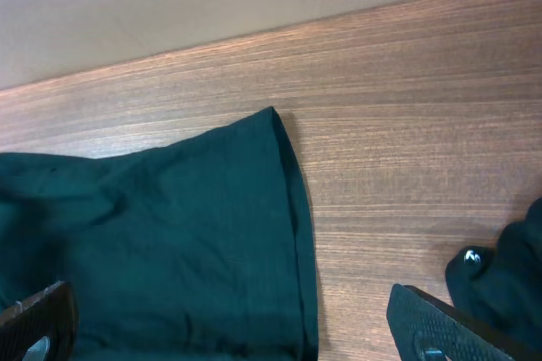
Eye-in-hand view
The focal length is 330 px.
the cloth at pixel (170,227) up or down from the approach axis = down
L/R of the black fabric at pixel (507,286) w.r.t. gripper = right
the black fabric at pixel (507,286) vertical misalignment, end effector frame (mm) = down 92
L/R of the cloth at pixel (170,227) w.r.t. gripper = left
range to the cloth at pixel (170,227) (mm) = 356
